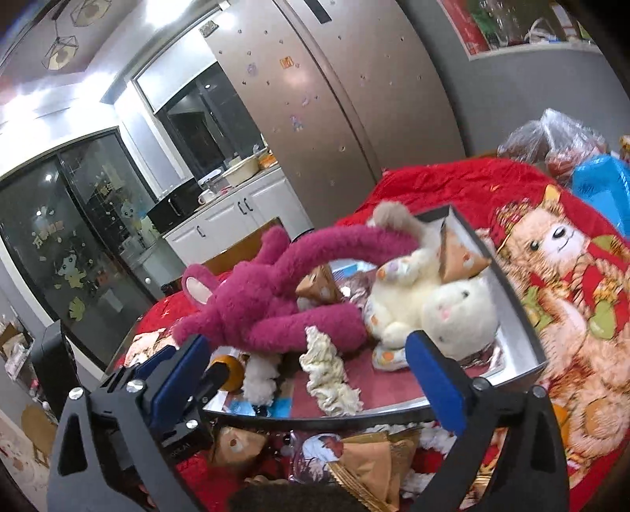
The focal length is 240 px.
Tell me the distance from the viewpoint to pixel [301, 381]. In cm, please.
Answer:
20.0 centimetres
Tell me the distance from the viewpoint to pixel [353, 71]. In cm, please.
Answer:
79.5 centimetres
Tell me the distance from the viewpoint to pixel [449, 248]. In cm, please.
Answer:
16.0 centimetres
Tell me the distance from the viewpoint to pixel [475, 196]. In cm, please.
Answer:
27.1 centimetres
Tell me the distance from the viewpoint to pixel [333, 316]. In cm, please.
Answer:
17.4 centimetres
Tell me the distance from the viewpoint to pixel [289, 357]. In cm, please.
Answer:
22.9 centimetres
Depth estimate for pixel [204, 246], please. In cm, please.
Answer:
190.0 centimetres
